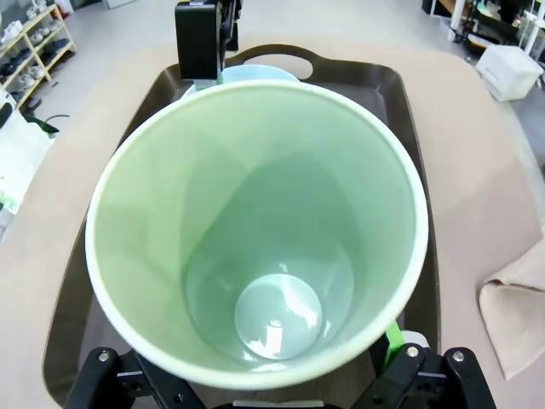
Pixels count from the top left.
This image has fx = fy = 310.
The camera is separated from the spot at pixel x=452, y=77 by 35 cm.
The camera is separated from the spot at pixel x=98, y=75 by 200 cm.
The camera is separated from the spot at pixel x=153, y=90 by 32 cm.
